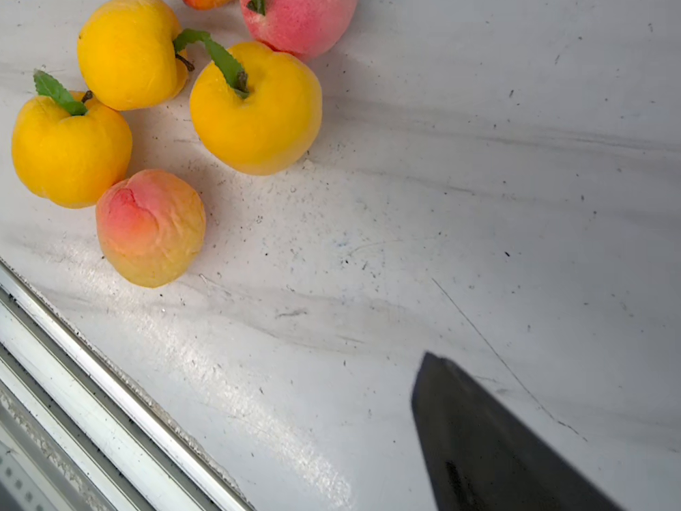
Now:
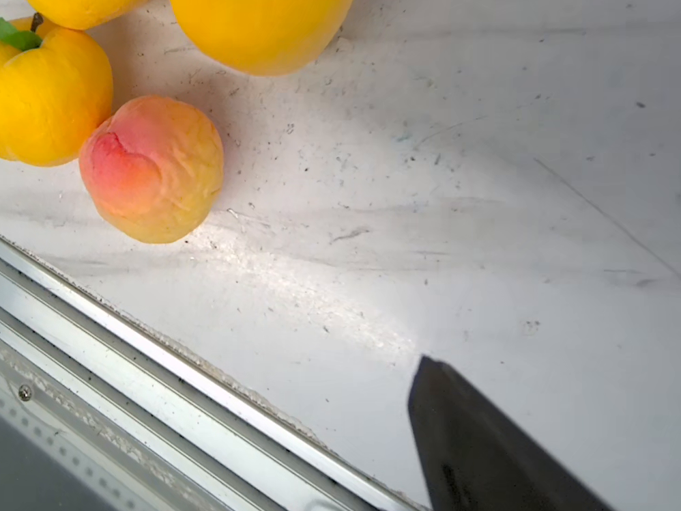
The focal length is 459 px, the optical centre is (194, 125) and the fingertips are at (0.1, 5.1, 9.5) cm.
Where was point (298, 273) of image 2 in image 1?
[246, 338]
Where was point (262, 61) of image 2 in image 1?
[247, 163]
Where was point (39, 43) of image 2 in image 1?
[85, 112]
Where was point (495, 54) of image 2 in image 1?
[413, 196]
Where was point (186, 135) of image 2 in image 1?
[182, 204]
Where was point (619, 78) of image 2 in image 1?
[495, 232]
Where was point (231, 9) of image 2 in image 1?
[232, 122]
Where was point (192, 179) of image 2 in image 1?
[180, 238]
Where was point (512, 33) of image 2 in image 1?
[426, 183]
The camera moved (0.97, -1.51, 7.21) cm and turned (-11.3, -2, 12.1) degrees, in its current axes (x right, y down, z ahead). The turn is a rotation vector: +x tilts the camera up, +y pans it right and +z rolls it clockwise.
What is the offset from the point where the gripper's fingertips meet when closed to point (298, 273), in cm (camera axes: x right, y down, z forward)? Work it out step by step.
In image 1: (246, 338)
Lens distortion: small, but non-square pixels can throw off triangulation
Depth: about 24.1 cm
Right of the camera: about 5.5 cm
Down from the camera: about 7.2 cm
Offset = (right, down, depth) - fingertips = (5.5, 7.2, 24.1) - (0.1, 5.1, 9.5) = (5.4, 2.1, 14.6) cm
Between the fingers? no
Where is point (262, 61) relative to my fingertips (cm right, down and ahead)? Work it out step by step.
In image 1: (247, 163)
Lens distortion: small
Corrected for the turn = (247, 163) rotated by (11.3, 2, -12.1) degrees = (261, 59)
Shift in y = 59 - 61 = -2 px, too small to triangulate
Depth: about 19.2 cm
Right of the camera: about 2.8 cm
Down from the camera: about -2.5 cm
Offset = (right, down, depth) - fingertips = (2.8, -2.5, 19.2) - (0.1, 5.1, 9.5) = (2.7, -7.6, 9.7) cm
Between the fingers? no
